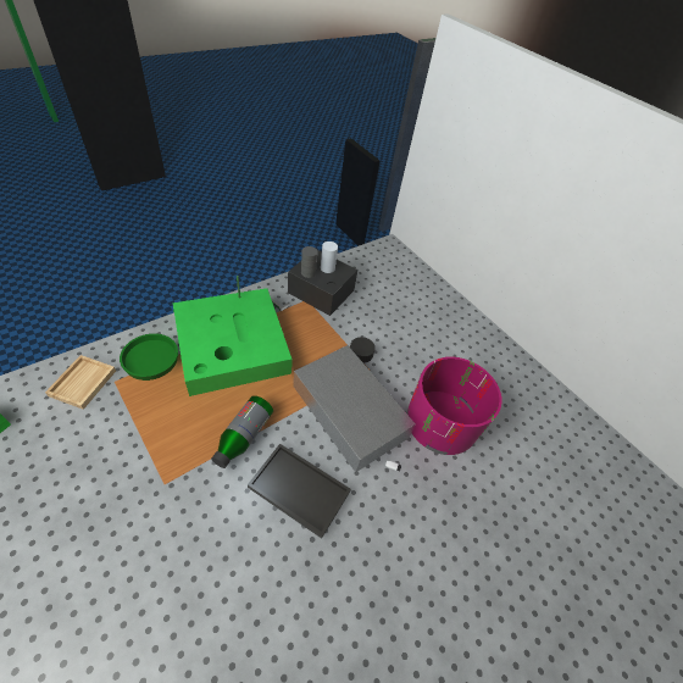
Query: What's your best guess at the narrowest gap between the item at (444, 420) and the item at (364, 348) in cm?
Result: 13 cm
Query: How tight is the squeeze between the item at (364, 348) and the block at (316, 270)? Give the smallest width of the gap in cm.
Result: 10 cm
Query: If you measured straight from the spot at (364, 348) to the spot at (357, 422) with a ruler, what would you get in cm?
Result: 21 cm
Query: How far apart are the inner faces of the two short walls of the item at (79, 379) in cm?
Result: 9 cm
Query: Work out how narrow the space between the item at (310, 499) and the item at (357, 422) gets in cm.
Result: 4 cm
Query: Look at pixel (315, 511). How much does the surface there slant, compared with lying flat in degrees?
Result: 0°
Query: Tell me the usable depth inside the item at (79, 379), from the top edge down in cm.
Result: 1 cm
